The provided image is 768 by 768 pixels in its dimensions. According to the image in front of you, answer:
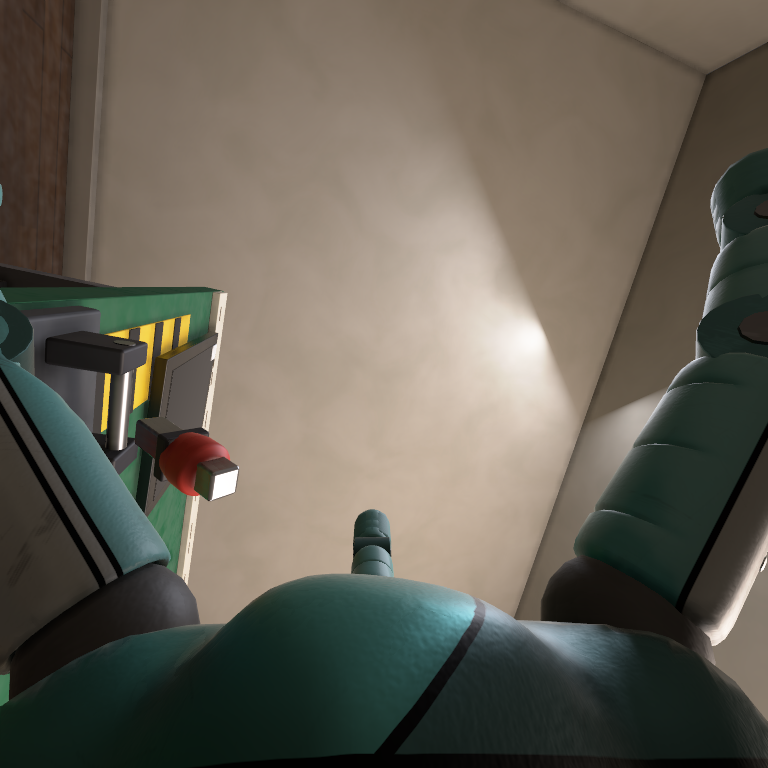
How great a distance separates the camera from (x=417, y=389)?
192.5 centimetres

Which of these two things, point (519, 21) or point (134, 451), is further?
point (519, 21)

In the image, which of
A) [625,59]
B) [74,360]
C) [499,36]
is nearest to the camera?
[74,360]

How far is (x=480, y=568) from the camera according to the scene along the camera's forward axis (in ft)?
7.545

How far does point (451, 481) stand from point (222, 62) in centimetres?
214.8

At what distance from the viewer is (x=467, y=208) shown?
5.737 feet

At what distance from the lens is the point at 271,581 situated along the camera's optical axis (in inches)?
80.20

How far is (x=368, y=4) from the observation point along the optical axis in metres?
1.479

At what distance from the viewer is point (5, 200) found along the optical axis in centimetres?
114.6

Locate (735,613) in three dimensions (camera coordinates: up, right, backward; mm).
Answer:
(-28, 43, -46)

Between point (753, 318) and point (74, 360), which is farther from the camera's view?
point (74, 360)

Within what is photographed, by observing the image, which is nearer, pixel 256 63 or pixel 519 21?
pixel 256 63

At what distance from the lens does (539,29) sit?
162.0 cm

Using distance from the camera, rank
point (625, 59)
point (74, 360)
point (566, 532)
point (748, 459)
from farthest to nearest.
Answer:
point (566, 532)
point (625, 59)
point (74, 360)
point (748, 459)

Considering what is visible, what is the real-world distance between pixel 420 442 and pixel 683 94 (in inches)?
84.09

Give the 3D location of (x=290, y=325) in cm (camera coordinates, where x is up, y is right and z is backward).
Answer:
(26.9, -43.1, -172.4)

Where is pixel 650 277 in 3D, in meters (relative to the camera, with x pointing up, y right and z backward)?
(0.545, 1.365, -1.917)

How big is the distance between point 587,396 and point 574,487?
530 millimetres

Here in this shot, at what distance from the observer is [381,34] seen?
4.961ft

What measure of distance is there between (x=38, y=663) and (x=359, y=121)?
1908 mm

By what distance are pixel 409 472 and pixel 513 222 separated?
1371 millimetres

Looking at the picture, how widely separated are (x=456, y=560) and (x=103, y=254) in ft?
7.704

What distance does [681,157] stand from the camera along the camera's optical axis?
186.5 centimetres
